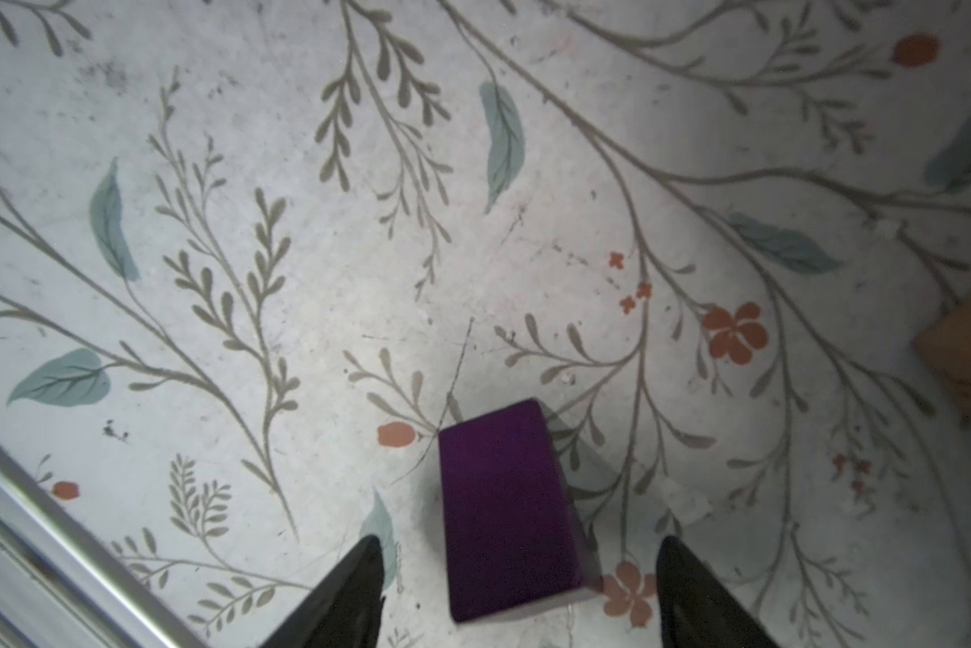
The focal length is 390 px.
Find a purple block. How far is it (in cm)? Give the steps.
Location: (512, 523)
Edges: (445, 526), (565, 490)
Span in the image = √((565 − 445)² + (526 − 490)²) = 125 px
Real span ≈ 2.9 cm
Depth = focal length × real span ÷ span in the image = 390 × 2.9 ÷ 125 = 9.0 cm
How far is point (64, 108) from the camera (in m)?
0.098
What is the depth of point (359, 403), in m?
0.106
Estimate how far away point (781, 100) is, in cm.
8.7
